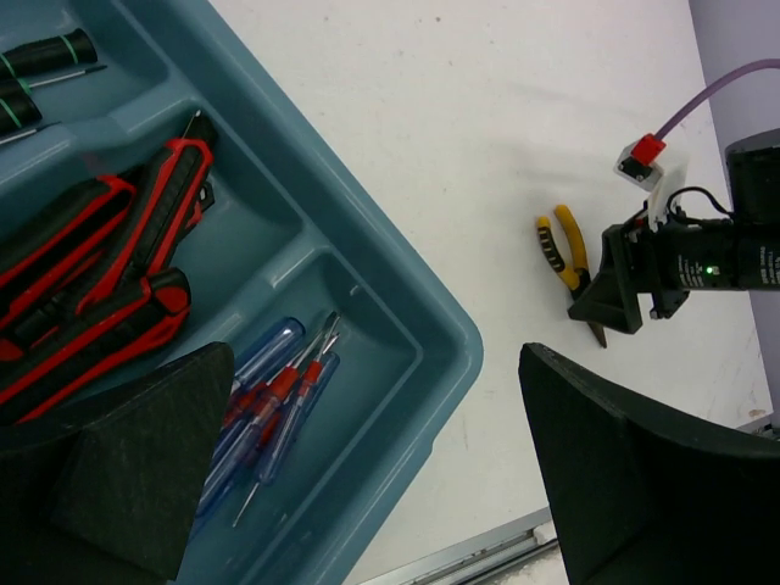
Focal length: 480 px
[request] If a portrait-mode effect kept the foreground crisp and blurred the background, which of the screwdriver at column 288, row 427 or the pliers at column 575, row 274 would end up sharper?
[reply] The screwdriver.
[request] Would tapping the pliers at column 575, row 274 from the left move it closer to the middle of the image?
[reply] No.
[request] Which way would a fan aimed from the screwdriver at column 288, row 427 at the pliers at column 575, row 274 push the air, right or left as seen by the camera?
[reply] Right.
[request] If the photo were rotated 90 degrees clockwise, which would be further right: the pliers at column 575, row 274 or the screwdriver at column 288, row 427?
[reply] The pliers.
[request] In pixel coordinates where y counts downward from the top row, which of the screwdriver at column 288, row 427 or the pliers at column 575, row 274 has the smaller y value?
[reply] The pliers.
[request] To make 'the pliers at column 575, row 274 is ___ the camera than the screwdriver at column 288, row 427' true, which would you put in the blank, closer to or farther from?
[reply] Farther from.
